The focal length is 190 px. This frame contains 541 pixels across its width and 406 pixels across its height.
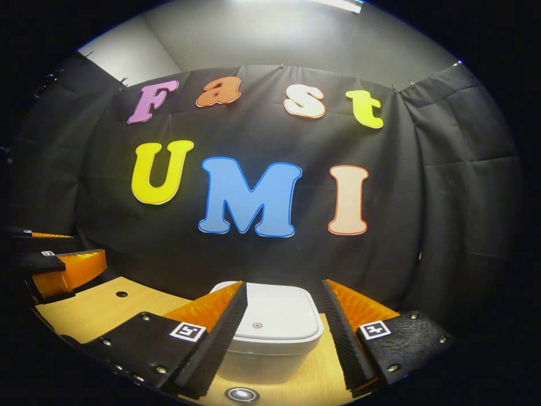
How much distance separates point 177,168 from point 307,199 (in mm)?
485

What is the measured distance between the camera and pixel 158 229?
578 millimetres

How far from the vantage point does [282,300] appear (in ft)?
0.979

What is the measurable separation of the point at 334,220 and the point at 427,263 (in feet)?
1.598

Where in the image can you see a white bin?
(274, 332)

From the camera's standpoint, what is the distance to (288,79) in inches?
24.15

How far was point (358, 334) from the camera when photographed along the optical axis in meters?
0.056

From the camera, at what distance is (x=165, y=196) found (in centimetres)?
58.3

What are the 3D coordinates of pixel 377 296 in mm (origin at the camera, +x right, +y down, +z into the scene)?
(466, 474, 596)

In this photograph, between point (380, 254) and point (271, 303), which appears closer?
point (271, 303)

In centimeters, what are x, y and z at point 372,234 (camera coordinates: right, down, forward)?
(39.2, 13.8, 60.7)

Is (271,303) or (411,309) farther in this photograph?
(411,309)

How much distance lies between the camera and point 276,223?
1.930ft

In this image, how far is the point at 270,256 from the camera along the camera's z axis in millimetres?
587

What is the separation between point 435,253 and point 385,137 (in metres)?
0.605

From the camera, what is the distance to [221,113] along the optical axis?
600mm

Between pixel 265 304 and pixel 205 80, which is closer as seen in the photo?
pixel 265 304

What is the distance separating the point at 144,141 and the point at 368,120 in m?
0.956
